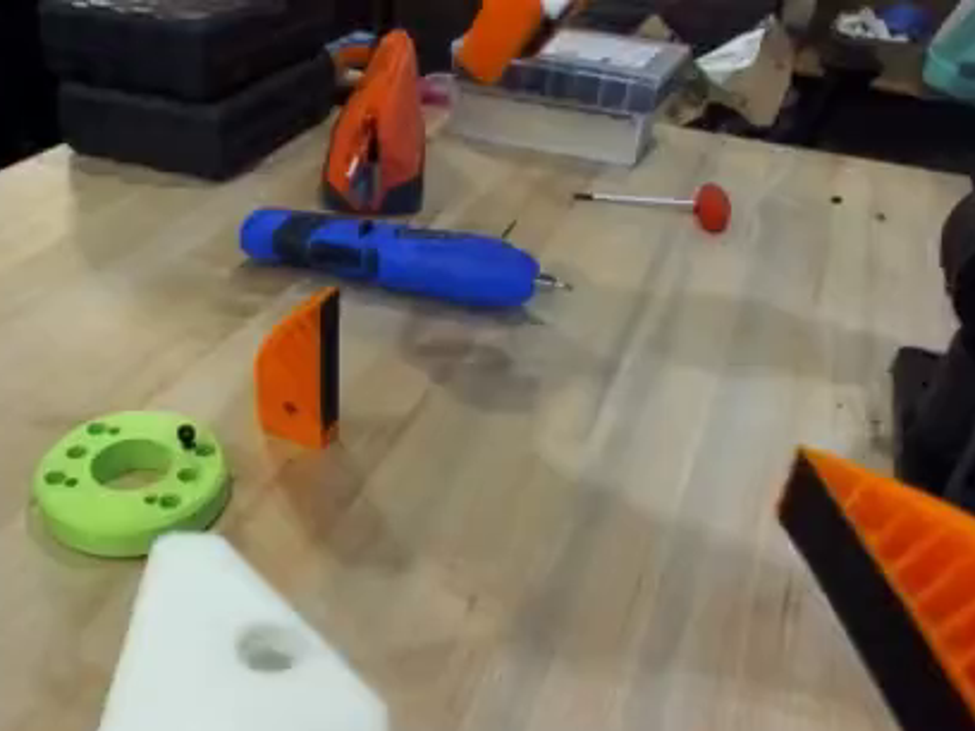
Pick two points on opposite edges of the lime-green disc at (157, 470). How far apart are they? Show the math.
Real size ≈ 8.7 cm
Opposite edges: (44, 520), (219, 443)
Size in pixels = √((219 − 44)² + (520 − 443)²) = 191 px
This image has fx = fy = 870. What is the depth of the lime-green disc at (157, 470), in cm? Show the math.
Depth = focal length × real size / size in pixels = 870 × 8.7 / 191 = 39.6 cm
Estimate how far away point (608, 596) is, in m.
0.38
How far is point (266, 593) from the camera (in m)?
0.14
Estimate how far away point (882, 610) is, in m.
0.17
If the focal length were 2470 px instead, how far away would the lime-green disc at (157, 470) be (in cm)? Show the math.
Depth = focal length × real size / size in pixels = 2470 × 8.7 / 191 = 112.5 cm
